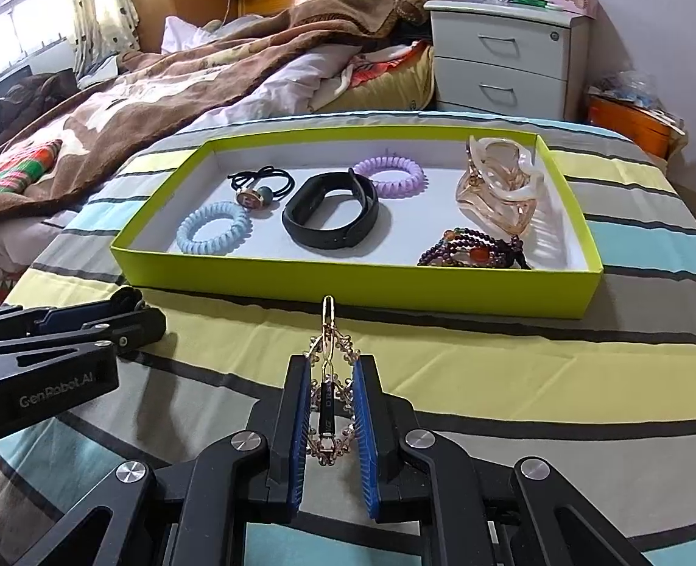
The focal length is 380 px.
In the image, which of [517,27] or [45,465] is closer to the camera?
[45,465]

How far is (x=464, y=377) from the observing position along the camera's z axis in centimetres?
15.5

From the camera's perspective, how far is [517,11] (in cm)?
66.3

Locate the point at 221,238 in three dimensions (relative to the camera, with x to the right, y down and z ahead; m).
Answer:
(-0.080, -0.028, 0.228)

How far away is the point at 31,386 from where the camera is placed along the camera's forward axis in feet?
0.272

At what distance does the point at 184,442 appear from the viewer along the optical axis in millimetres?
146

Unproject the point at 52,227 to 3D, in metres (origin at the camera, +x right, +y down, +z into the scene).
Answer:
(-0.451, -0.083, 0.440)

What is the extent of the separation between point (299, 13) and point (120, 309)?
3.950 ft

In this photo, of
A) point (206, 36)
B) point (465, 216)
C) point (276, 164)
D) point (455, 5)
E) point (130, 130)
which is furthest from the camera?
point (206, 36)

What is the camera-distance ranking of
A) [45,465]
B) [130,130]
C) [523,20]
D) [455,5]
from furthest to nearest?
[455,5] > [523,20] > [130,130] > [45,465]

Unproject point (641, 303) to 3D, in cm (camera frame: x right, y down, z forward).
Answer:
(16.6, 1.2, 16.4)

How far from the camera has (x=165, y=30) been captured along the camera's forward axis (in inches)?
61.32

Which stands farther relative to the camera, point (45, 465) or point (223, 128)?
point (223, 128)

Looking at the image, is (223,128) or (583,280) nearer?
(583,280)

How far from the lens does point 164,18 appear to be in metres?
1.590

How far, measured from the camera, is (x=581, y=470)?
0.115 meters

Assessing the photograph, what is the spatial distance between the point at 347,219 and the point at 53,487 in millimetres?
237

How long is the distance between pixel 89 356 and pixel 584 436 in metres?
0.194

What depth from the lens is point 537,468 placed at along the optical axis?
65mm

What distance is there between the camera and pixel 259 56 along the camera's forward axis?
88.7cm

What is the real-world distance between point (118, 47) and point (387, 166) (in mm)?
2767

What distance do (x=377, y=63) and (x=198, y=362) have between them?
96.7 cm

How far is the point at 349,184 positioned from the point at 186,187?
5.25 inches
